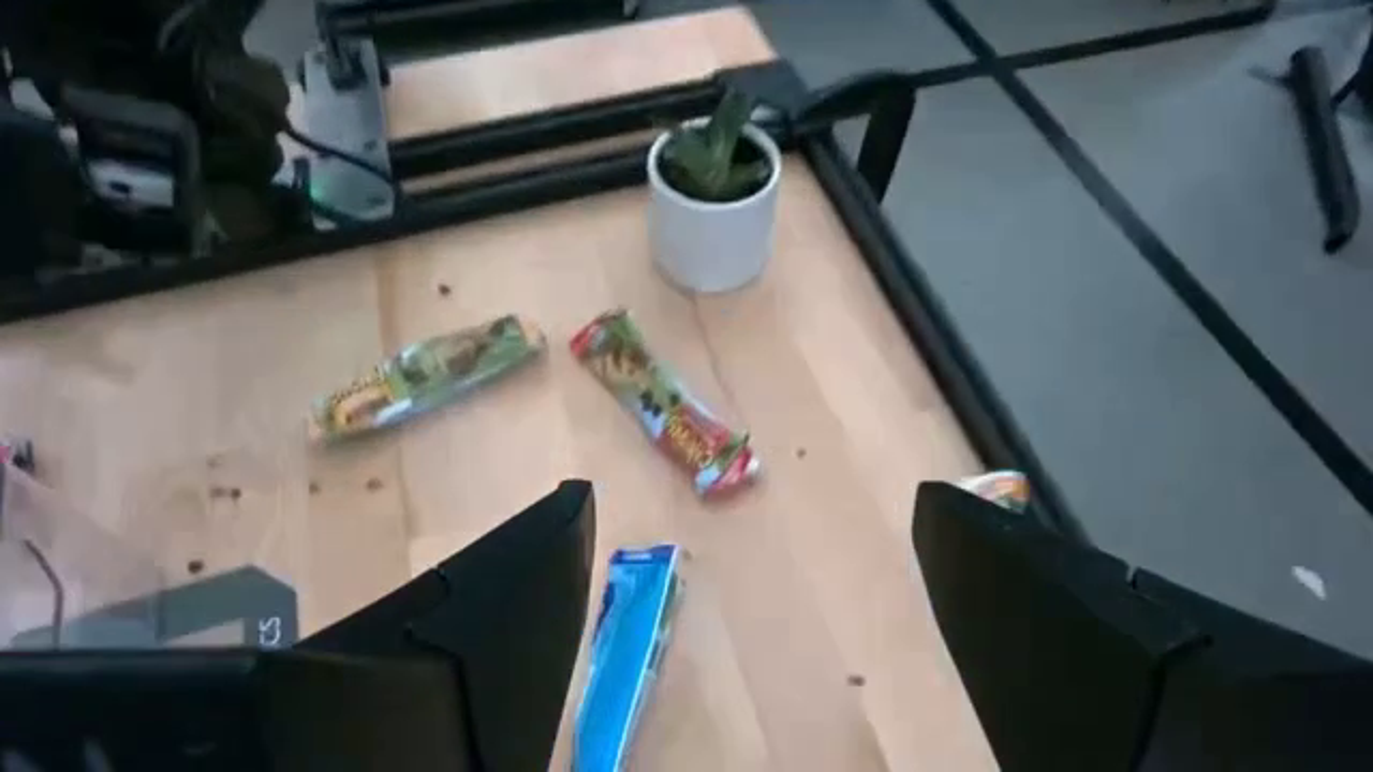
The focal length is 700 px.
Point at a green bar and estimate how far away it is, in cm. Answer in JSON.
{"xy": [421, 374], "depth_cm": 37.7}
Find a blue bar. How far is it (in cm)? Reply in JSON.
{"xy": [623, 648], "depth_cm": 30.3}
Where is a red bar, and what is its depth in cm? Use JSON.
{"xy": [659, 402], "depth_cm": 36.9}
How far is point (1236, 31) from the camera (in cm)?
204.3
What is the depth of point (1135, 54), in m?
1.981
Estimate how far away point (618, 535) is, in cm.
35.4
